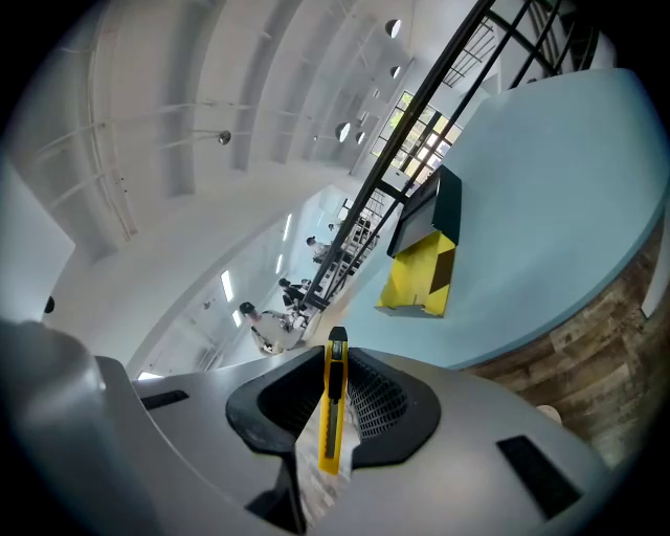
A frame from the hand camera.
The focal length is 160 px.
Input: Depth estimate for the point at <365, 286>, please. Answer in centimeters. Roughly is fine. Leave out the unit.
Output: 80
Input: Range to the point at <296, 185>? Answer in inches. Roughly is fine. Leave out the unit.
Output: 145
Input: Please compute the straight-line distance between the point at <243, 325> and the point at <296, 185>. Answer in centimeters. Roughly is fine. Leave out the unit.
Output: 484
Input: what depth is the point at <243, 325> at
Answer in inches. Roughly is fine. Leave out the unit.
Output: 195
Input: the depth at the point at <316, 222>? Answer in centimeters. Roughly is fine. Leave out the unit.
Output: 562
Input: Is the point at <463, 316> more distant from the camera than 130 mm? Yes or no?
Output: Yes.
